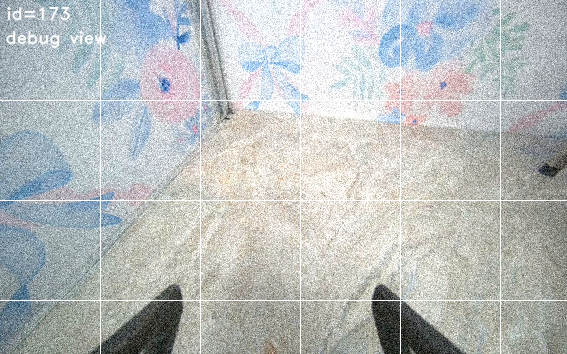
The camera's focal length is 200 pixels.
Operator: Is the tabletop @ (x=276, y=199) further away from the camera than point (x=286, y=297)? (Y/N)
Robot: Y
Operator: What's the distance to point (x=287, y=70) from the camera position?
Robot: 42.1 centimeters
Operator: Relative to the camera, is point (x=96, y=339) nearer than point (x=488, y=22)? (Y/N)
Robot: Y
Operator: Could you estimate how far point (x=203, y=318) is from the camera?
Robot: 16.7 centimeters
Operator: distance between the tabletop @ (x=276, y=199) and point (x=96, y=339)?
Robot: 19.9 centimeters
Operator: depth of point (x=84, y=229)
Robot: 25.3 centimeters
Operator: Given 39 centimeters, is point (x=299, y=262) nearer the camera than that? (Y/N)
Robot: Y
